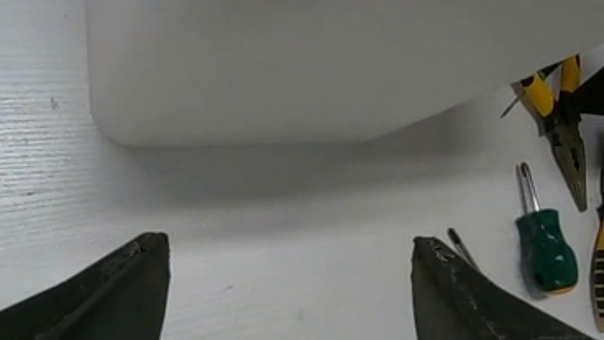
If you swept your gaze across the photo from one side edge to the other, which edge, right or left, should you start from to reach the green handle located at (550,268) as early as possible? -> right
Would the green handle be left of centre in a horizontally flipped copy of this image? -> yes
